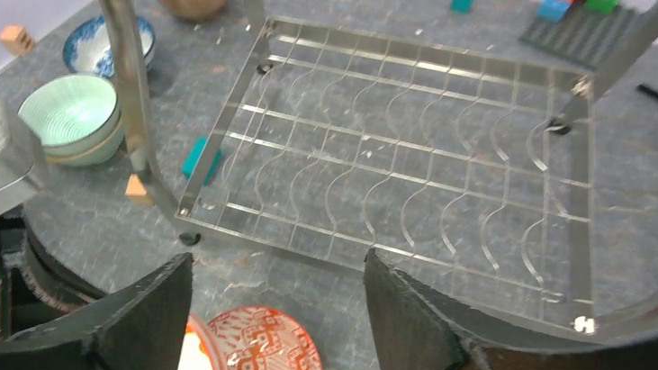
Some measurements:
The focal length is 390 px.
0.7 m forward along the gripper axis — would that still leave it short of the dish rack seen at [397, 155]? Return a boolean. -> False
Exercise: find the lateral displacement from the fingertips to the dish rack. Use a full sentence. -> The side offset from the fingertips to the dish rack works out to 0.139 m right.
Does reaching the green bowl seen at [68, 112] mean moving the hand left or right? Use a full sentence. -> Compared with the jaws, the green bowl seen at [68, 112] is off to the left.
